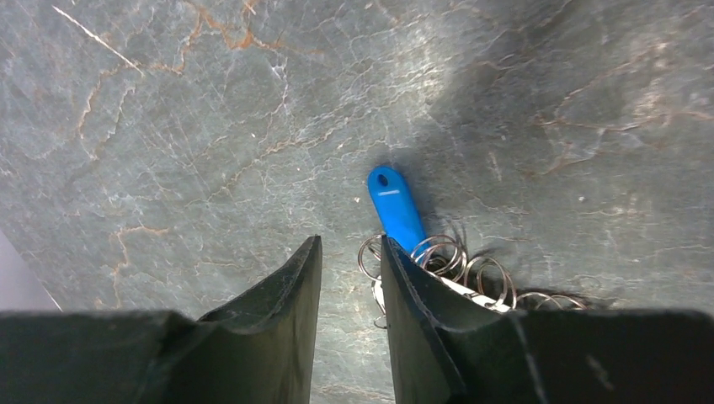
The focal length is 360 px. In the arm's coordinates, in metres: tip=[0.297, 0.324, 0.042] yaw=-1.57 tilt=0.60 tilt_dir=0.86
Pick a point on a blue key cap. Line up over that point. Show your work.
Blue key cap: at (396, 206)
Spot straight below the gripper: (379, 212)
Offset right in the image ~ 0.011 m
Offset up in the image ~ 0.010 m
Image right, in the arm's axes = (cos(yaw), sin(yaw)) = (cos(-1.57), sin(-1.57)) = (0.001, -1.000)
Image up, in the arm's axes = (-sin(yaw), cos(yaw)) = (1.000, 0.001)
Move = offset right * image right + offset up * image up = 0.011 * (0.001, -1.000) + 0.010 * (1.000, 0.001) = (0.010, -0.011) m
Target = tip + move = (0.297, 0.324) + (0.010, -0.011) = (0.307, 0.313) m
Distance to move = sqrt(0.010**2 + (-0.011)**2) = 0.015 m
Lined up before the move (within 0.02 m)? 0.015 < 0.02, so yes
